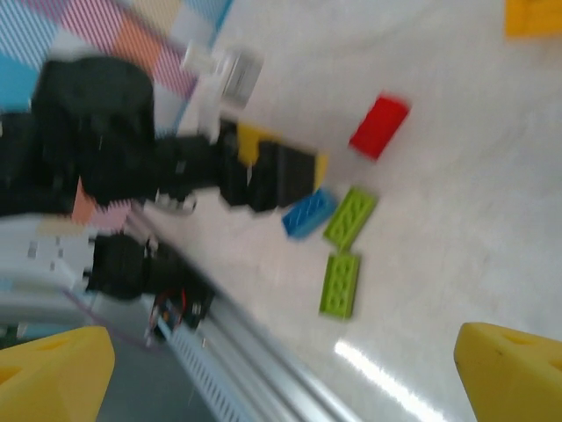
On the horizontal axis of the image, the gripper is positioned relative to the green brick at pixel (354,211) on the left.
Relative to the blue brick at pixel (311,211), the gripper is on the left.
